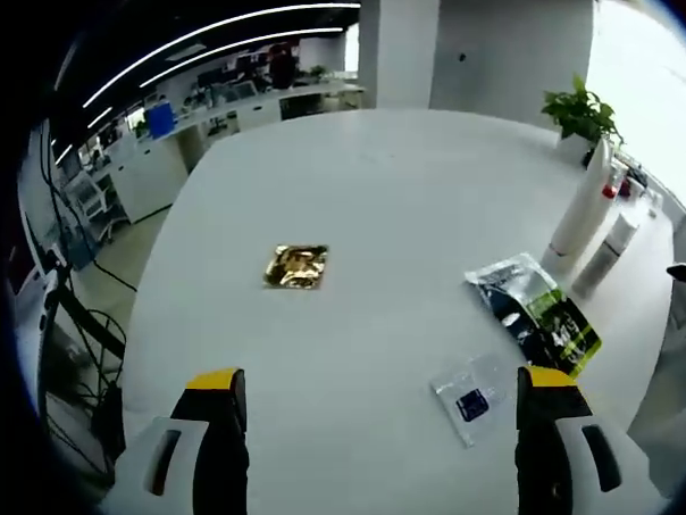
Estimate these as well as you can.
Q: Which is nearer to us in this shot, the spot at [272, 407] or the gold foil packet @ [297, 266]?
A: The spot at [272, 407]
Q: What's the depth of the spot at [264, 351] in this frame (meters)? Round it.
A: 0.19 m
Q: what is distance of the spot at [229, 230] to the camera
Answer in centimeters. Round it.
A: 32 cm
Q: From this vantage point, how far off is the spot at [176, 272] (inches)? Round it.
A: 11 in
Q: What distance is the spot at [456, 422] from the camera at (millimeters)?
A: 133 mm
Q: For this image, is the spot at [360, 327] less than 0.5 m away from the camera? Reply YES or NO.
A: YES
